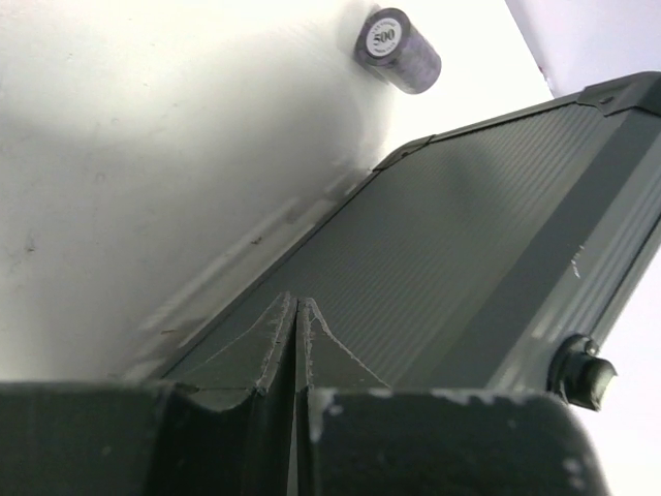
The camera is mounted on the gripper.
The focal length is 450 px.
[request] How far is the surface at [108, 430] from where the picture was taken? Reply in plain English.
[reply] It's about 3.0 cm away.
[request] The surface at [659, 355] farther than the surface at [341, 193] by? Reply in plain English.
[reply] Depth difference is 37.9 cm.
[request] What's the distance to the surface at [591, 79] from the camera position? Reply in plain English.
[reply] It's roughly 63.5 cm from the lens.
[request] Does the surface at [516, 270] appear deeper in the image than the surface at [321, 165]?
[reply] No.
